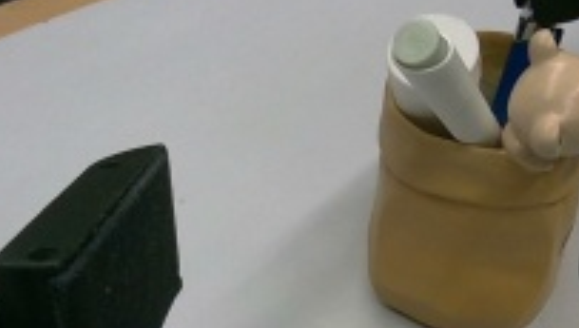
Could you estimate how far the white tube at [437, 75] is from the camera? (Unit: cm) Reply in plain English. The depth of the white tube at [437, 75] is 13.4 cm.
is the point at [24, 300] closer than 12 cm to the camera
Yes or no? yes
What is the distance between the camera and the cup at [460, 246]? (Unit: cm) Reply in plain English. The depth at the cup at [460, 246] is 18.8 cm.
